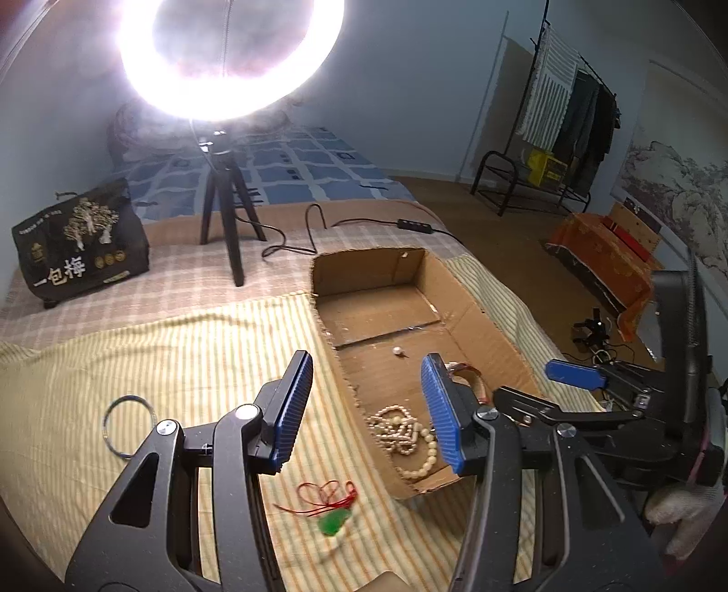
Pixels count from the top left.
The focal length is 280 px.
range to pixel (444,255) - 0.492 metres.
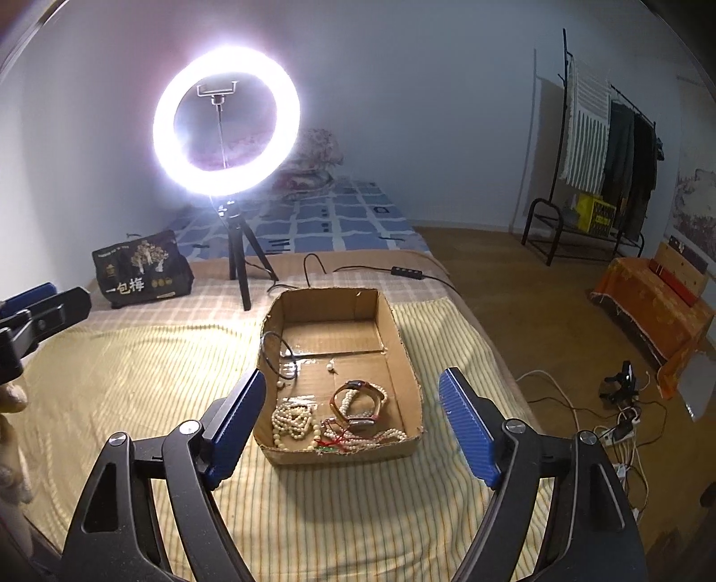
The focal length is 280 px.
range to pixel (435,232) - 1.771 metres.
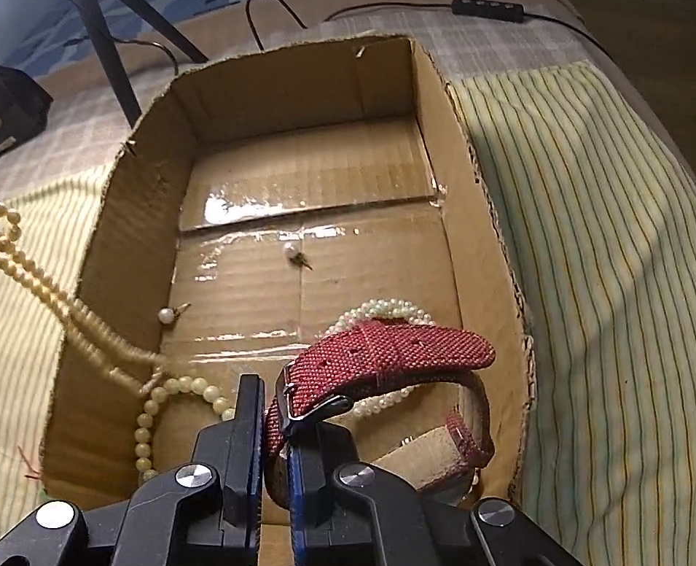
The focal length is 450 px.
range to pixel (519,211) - 0.233 metres.
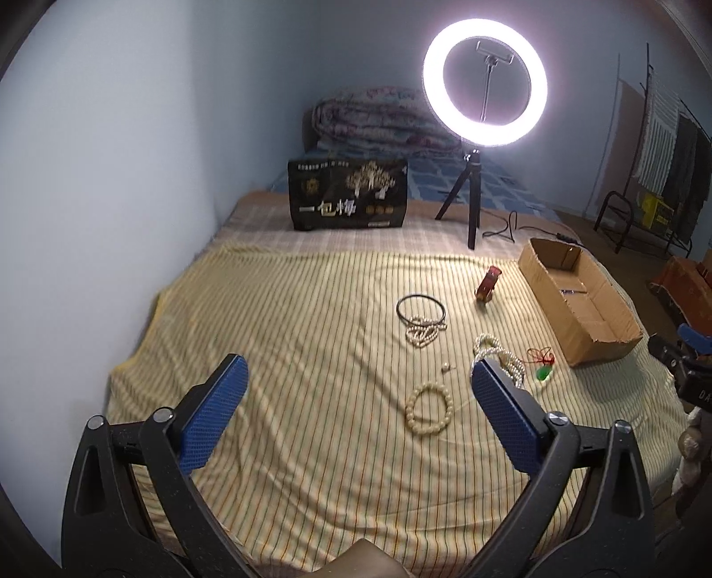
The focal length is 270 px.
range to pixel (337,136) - 1.121 metres.
